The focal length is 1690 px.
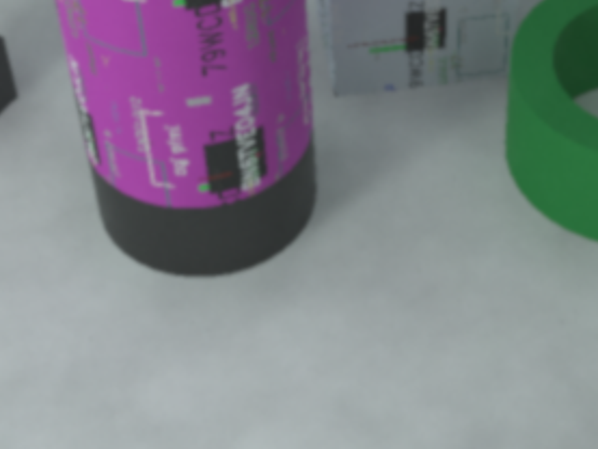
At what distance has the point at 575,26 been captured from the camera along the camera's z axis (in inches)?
26.59

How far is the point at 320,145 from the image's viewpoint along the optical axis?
697mm

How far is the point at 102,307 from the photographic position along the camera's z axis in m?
0.645

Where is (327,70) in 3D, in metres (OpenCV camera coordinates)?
(0.012, -0.066, 0.728)

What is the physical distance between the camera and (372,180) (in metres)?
0.683

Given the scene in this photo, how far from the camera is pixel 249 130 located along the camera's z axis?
0.602m

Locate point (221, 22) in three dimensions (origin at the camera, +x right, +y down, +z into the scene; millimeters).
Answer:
(-26, -66, 561)

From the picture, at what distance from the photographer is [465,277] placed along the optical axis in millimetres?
646

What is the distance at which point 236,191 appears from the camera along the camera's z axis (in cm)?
62.1

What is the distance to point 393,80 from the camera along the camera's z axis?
0.712 metres

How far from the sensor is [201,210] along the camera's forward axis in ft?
2.048

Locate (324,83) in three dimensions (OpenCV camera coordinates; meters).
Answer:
(0.011, -0.060, 0.722)
